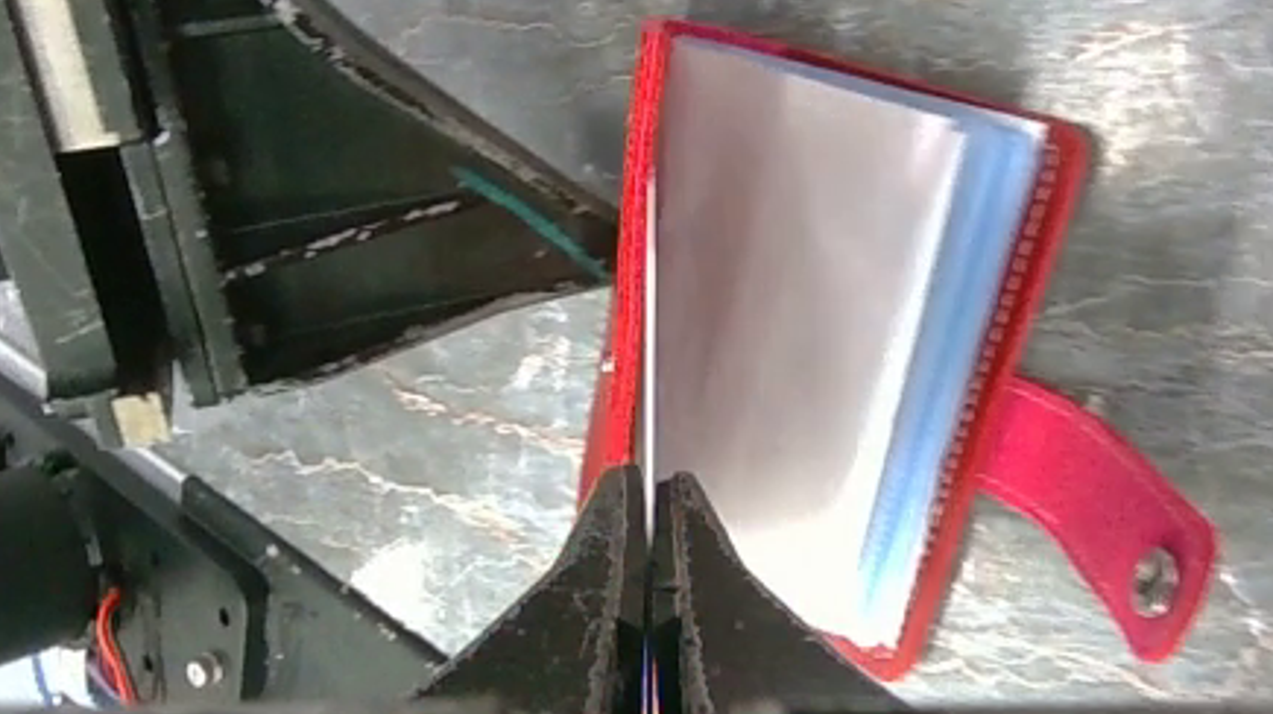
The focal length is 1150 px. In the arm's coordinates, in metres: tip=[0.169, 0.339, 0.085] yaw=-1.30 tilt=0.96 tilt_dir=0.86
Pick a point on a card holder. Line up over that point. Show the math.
Card holder: at (1031, 449)
Going straight down, the gripper lands at: (874, 426)
Error right in the picture ≈ 0.025 m
Error up in the picture ≈ -0.002 m
Picture right, in the arm's axes = (cos(yaw), sin(yaw)) = (cos(-1.30), sin(-1.30)) = (0.267, -0.964)
Picture up, in the arm's axes = (-sin(yaw), cos(yaw)) = (0.964, 0.267)
Move = error right × picture right + error up × picture up = 0.025 × (0.267, -0.964) + (-0.002) × (0.964, 0.267) = (0.005, -0.025) m
New position = tip + move = (0.169, 0.339) + (0.005, -0.025) = (0.174, 0.314) m
Length of the move = √(0.005² + (-0.025)²) = 0.025 m
Already lined up (within 0.02 m)? 0.025 ≥ 0.02, so no
